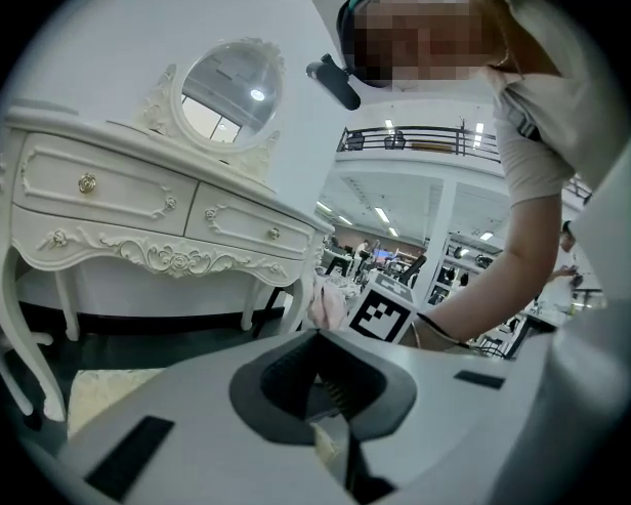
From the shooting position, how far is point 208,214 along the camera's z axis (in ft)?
0.93

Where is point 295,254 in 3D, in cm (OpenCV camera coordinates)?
(-6.4, 0.7, 49.1)

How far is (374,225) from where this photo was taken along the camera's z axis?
5.77m

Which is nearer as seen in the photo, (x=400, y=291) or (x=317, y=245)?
(x=400, y=291)

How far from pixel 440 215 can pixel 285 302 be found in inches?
98.77

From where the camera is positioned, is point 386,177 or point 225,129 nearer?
point 225,129

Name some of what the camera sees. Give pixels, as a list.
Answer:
- ornate white dressing table (140,210)

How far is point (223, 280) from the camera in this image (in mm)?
768

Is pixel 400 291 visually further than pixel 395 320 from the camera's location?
Yes

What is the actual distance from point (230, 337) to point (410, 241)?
645.4cm

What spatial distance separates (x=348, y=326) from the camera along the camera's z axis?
0.17 metres

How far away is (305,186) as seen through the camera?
97.5cm

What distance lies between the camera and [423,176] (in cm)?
220.0

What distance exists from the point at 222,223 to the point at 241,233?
0.165 feet

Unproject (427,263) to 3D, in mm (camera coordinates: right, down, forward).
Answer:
(1696, 172, 2047)

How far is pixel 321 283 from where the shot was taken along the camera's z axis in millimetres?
703

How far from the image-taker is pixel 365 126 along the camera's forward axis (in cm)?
405.4

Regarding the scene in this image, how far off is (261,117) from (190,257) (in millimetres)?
789
